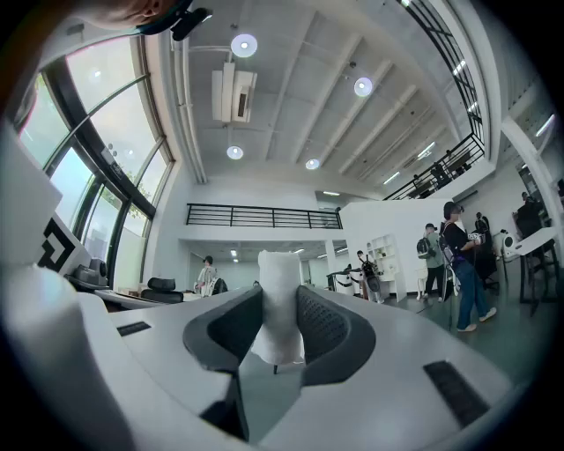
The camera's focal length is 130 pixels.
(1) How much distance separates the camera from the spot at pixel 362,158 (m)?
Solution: That's 5.655 m.
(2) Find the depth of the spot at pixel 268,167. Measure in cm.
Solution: I'd say 555.1 cm.
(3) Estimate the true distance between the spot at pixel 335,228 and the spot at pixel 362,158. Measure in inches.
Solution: roughly 152.8 in
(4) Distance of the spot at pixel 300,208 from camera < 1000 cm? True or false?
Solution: True.
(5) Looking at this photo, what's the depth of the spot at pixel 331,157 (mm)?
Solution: About 5842 mm from the camera.
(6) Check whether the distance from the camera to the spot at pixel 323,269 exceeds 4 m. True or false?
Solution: True.
